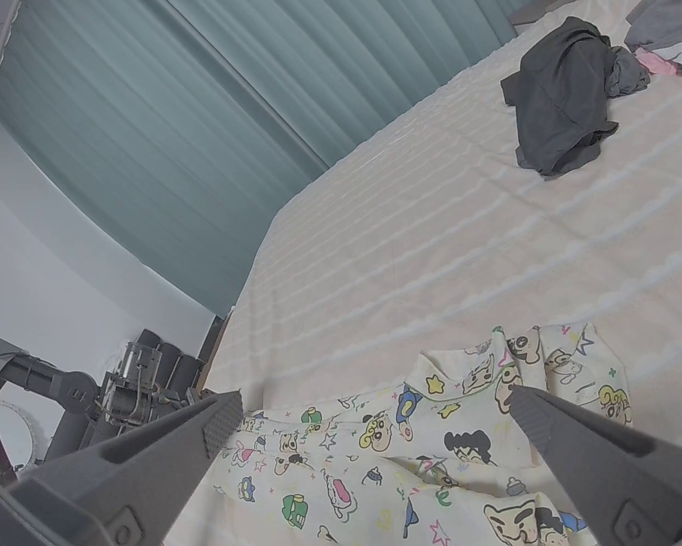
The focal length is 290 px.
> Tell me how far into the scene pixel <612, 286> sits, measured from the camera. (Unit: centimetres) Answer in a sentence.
In camera coordinates, pixel <612, 286> has a depth of 21.5 centimetres.
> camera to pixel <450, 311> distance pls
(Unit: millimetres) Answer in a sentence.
From the lens, pixel <450, 311> is about 360 millimetres away.
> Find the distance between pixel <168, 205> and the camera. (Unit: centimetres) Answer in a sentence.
Along the camera's viewing axis, pixel <168, 205> is 180.3 centimetres out.
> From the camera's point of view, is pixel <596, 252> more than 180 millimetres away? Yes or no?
Yes
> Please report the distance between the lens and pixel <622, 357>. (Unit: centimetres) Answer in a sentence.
From the viewpoint of this photo, pixel <622, 357> is 17.9 centimetres away.
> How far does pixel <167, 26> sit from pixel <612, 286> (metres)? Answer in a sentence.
The estimated distance from pixel <167, 26> to pixel <612, 286> is 1.974 metres.
